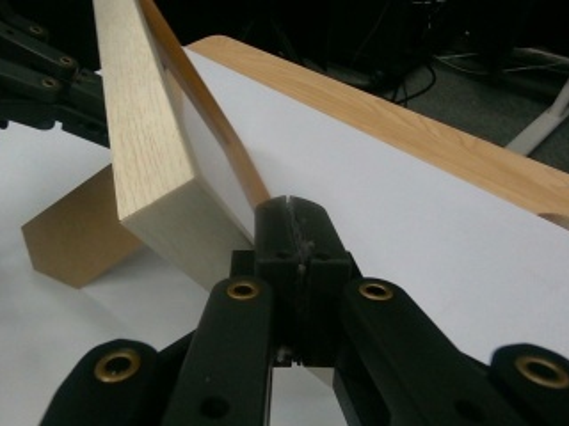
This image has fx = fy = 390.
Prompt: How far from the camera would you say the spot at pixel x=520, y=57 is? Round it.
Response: 165 cm

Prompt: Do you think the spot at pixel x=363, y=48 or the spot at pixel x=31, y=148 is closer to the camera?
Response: The spot at pixel x=31, y=148

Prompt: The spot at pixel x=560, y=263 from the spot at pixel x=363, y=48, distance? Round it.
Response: 136 cm

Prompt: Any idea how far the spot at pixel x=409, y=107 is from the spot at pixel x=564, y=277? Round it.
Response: 136 cm

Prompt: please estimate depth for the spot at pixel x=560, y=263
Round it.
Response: 30 cm

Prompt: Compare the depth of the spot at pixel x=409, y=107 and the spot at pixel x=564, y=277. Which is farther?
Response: The spot at pixel x=409, y=107

